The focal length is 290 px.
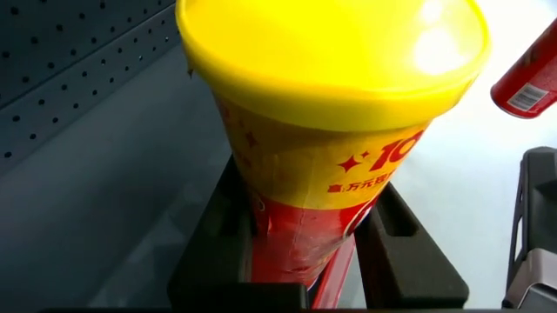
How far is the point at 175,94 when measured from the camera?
344mm

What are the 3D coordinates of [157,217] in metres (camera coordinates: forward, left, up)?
(0.248, 0.105, -0.049)

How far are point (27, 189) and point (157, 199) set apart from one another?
0.385 feet

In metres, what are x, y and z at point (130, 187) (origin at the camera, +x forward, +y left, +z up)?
(0.265, 0.137, -0.024)

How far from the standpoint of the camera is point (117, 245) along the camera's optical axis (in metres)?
0.232

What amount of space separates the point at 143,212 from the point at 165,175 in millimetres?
41

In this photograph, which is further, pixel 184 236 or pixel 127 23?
pixel 127 23

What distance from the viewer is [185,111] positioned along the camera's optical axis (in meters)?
0.328

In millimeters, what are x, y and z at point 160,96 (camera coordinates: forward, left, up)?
(341, 140, 77)

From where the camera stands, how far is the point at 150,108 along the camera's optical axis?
12.89 inches

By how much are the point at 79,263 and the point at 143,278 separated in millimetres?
53

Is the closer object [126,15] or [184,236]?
[184,236]

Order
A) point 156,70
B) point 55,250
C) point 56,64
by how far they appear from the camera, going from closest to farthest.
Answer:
point 55,250
point 56,64
point 156,70

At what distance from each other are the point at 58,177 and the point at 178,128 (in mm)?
119

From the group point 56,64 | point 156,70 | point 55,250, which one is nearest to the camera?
point 55,250

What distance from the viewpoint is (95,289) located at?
0.212 meters

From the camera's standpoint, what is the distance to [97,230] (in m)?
0.239

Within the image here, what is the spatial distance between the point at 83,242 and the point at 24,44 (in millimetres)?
180

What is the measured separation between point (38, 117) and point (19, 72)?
0.142 ft

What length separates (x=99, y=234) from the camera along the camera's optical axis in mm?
237

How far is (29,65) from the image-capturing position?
0.847 ft

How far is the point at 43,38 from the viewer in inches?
10.29

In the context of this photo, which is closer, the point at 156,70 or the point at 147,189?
the point at 147,189
